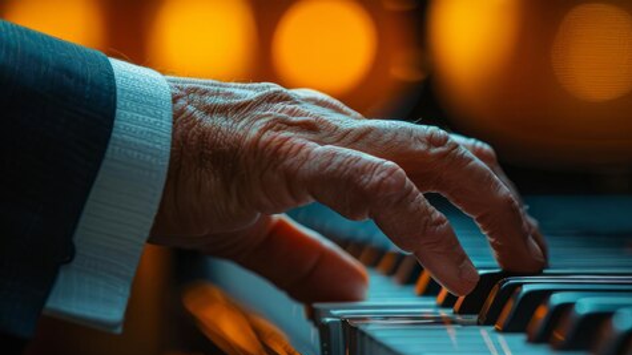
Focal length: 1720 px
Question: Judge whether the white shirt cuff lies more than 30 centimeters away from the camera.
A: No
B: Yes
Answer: B

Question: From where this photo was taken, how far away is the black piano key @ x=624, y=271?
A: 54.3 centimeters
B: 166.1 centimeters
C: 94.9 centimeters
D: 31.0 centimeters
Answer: A

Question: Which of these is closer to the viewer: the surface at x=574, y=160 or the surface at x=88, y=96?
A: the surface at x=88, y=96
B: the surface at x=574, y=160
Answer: A

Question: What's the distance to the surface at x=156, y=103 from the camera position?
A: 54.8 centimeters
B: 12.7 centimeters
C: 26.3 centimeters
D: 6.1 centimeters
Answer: A

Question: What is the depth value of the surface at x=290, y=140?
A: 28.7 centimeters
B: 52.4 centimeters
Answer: B

